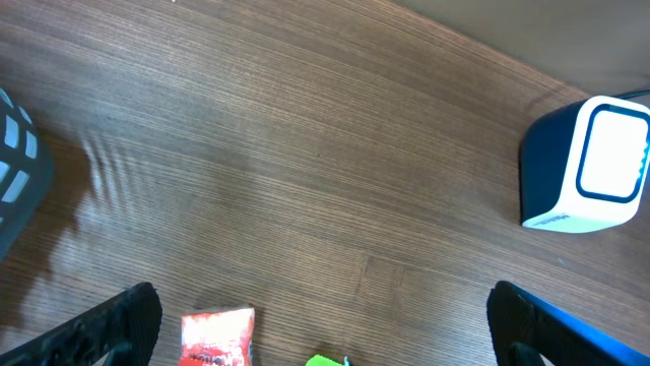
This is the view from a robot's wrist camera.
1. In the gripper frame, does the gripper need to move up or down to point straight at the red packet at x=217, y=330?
down
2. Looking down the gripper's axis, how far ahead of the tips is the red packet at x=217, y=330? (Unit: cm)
9.4 centimetres
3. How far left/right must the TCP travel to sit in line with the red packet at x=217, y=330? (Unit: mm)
left: 77 millimetres
